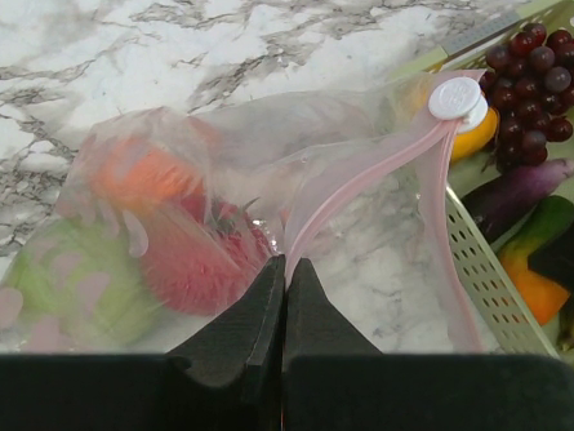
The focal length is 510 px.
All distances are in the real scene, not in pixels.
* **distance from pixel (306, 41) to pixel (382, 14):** 0.084 meters
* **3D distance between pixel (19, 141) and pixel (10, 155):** 0.013 meters
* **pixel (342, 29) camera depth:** 0.476 meters
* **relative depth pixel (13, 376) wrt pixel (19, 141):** -0.383 meters
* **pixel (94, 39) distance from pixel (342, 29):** 0.224 meters
